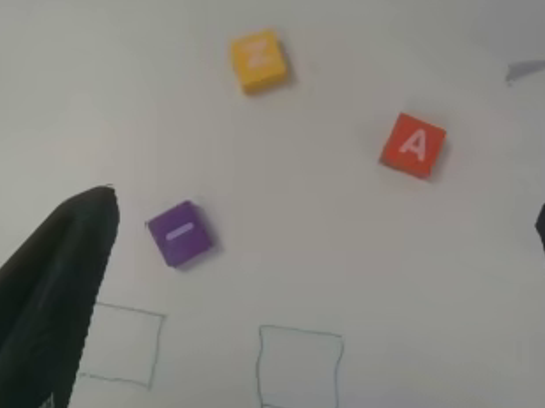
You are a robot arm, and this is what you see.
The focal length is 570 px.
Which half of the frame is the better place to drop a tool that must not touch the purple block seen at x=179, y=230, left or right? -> Right.
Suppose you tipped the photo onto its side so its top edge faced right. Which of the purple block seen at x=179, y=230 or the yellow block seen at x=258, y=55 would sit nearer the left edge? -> The purple block.
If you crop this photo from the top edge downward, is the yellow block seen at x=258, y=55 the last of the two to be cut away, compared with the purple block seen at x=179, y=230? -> No.
